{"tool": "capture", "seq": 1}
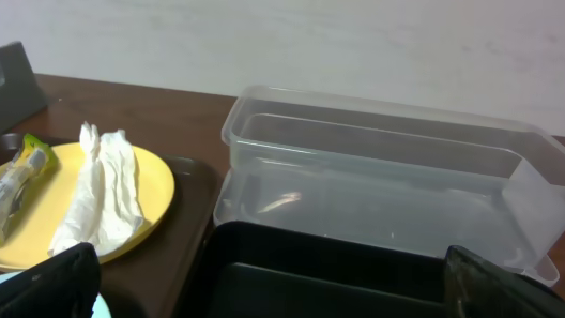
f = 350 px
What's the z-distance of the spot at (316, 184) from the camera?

0.313 meters

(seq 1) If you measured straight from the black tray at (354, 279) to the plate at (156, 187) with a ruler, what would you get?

0.214 meters

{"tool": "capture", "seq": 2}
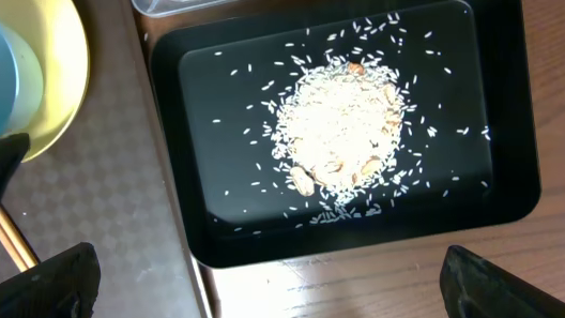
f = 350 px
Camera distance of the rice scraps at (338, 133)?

0.295 meters

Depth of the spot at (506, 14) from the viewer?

0.259 meters

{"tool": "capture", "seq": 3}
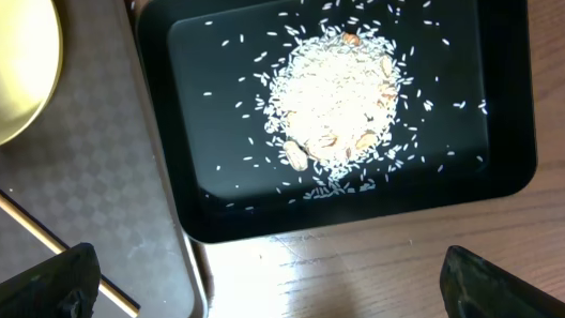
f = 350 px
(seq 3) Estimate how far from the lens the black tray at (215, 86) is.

0.283 meters

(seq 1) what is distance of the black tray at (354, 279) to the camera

0.299 meters

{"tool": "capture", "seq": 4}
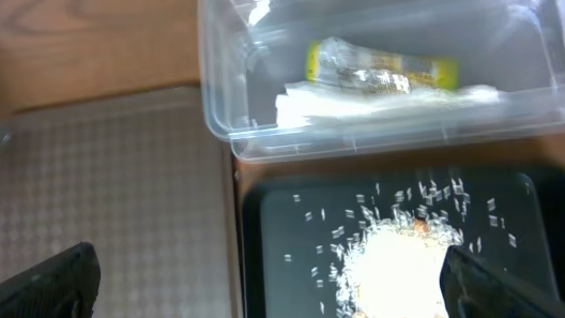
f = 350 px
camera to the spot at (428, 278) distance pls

0.312 meters

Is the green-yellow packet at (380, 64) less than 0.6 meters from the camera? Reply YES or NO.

YES

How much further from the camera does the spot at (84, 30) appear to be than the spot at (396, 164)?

0.072 meters

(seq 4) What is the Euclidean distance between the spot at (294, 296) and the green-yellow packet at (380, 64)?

0.227 meters

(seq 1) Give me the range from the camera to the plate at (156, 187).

0.358 meters

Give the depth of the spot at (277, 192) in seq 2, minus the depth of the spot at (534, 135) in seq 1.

-0.069 meters

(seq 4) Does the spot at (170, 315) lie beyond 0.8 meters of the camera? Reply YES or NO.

NO

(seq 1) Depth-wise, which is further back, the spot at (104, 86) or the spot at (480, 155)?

the spot at (104, 86)

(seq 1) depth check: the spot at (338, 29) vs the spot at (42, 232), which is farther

the spot at (338, 29)

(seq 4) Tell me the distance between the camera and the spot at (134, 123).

0.373 meters

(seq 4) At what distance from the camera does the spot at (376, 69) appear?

0.319 meters

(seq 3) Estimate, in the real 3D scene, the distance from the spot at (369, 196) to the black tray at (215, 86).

0.160 meters

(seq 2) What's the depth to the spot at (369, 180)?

0.303 meters

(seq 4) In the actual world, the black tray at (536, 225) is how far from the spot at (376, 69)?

0.195 meters

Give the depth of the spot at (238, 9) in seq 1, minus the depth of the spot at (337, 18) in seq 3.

0.265 meters

